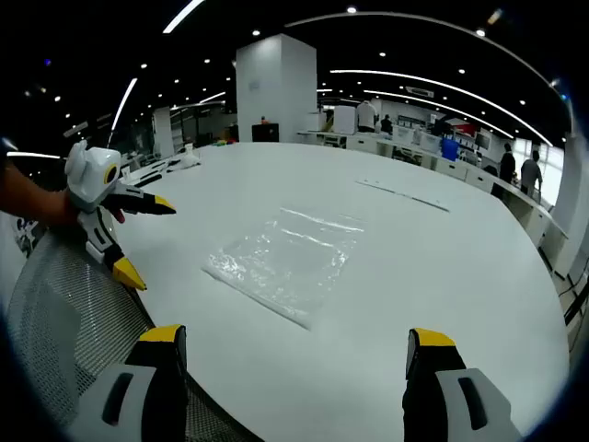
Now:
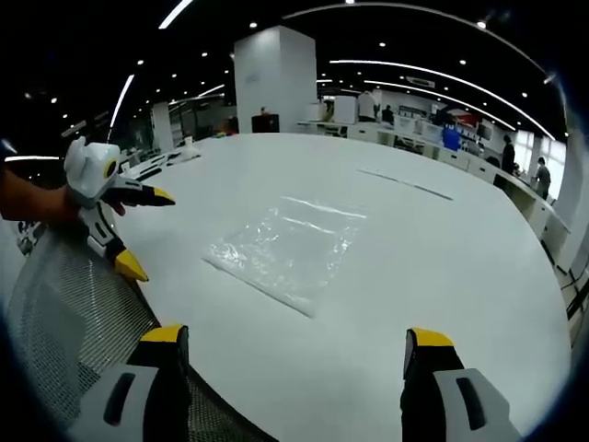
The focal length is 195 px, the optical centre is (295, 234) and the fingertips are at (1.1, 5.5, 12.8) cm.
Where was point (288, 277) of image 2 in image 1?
[287, 290]
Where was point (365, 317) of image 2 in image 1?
[363, 329]
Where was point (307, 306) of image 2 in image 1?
[305, 318]
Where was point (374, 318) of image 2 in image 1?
[371, 330]
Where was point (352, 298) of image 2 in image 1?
[350, 311]
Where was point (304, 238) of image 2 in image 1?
[302, 251]
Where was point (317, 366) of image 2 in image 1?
[314, 377]
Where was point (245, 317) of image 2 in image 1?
[243, 328]
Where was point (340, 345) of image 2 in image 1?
[337, 357]
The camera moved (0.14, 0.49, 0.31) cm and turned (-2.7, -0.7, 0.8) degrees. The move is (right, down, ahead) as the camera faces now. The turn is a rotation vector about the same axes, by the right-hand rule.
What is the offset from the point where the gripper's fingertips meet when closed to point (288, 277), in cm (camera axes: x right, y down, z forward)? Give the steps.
Same point in image 1: (287, 290)
Lens distortion: small
Without the rotation = (287, 290) rotated by (2.7, 0.7, -0.8) degrees = (290, 280)
Shift in y = 280 - 277 = 3 px, too small to triangulate
Estimated depth ≈ 22.0 cm
Right of the camera ≈ -0.7 cm
Down from the camera ≈ 5.0 cm
Offset = (right, down, depth) - fingertips = (-0.7, 5.0, 22.0) - (1.1, 5.5, 12.8) = (-1.8, -0.5, 9.2) cm
Would closing now pinch that exact spot? no
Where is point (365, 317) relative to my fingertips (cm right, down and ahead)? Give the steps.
Same point in image 1: (363, 329)
Lens distortion: too large to triangulate
Estimated depth ≈ 17.4 cm
Right of the camera ≈ 7.1 cm
Down from the camera ≈ 8.3 cm
Offset = (right, down, depth) - fingertips = (7.1, 8.3, 17.4) - (1.1, 5.5, 12.8) = (6.0, 2.8, 4.6) cm
Would closing now pinch that exact spot? no
